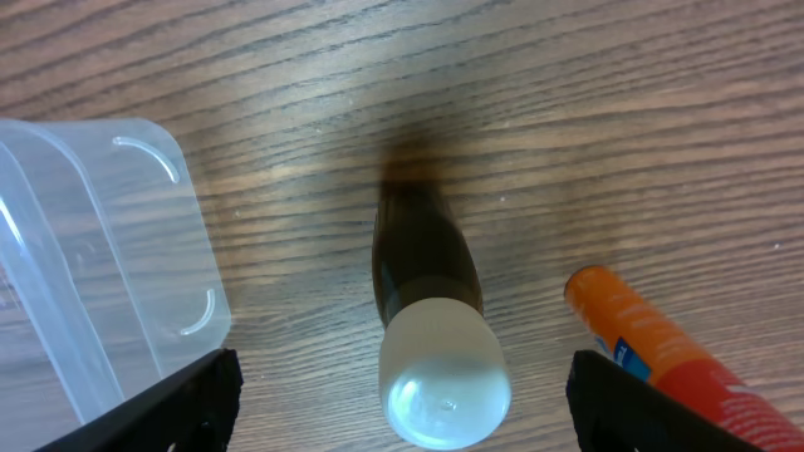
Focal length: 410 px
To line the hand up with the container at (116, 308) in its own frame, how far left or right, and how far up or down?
Left by 0.144 meters and down by 0.053 meters.
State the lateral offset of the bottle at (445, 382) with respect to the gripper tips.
Right by 0.010 meters.
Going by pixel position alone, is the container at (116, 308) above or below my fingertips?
Above.
